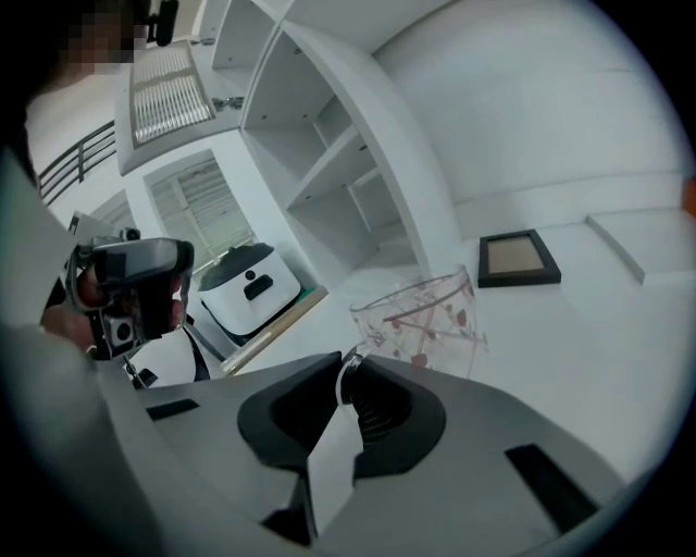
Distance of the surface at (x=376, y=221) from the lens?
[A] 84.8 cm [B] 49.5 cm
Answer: B
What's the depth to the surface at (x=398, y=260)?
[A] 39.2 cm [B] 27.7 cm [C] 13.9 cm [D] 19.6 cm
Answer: A
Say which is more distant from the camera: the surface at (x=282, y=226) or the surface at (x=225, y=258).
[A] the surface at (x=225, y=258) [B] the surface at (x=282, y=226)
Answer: B
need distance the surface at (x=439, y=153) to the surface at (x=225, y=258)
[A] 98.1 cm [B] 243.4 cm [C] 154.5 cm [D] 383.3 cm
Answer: A
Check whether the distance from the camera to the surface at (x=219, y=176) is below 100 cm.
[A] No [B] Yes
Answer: A
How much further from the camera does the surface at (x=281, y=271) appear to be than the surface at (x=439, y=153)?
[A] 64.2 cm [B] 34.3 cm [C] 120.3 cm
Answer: A
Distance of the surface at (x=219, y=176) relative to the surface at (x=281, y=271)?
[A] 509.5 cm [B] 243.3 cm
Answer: B
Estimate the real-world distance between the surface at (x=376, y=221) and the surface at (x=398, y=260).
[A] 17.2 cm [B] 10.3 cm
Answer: A
